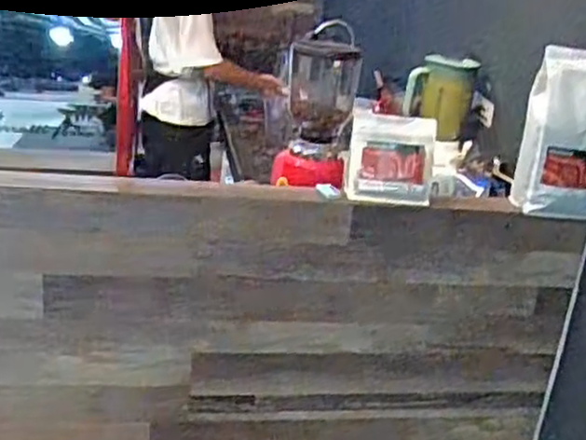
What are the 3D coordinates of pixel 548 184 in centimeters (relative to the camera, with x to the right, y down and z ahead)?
(47.0, -6.6, 133.5)

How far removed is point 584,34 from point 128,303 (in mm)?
1064

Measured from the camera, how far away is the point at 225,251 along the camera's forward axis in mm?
1367

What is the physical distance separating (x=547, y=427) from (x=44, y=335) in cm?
102.8

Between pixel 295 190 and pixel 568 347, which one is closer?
pixel 295 190

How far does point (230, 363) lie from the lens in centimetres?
142.9

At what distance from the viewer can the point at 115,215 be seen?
132.4cm

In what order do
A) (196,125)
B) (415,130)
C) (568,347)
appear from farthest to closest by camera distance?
(196,125)
(568,347)
(415,130)

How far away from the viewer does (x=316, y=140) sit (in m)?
1.43

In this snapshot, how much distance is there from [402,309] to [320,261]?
200 millimetres

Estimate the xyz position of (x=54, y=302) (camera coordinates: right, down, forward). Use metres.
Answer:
(-0.428, 0.148, 1.331)

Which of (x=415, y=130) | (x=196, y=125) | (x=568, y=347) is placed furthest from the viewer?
(x=196, y=125)

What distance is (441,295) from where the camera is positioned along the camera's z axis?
1440mm

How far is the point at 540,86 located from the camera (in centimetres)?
133.0

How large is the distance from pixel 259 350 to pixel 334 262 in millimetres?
232

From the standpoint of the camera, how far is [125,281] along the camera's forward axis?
1.35 m

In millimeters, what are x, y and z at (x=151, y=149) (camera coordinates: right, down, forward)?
(-536, -266, 2794)

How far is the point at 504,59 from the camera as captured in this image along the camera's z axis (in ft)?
5.91

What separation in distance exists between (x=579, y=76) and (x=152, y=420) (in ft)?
3.35

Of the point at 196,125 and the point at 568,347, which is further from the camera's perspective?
the point at 196,125

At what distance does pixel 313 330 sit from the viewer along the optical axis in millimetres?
1456

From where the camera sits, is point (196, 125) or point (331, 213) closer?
point (331, 213)

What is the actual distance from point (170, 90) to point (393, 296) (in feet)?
5.08
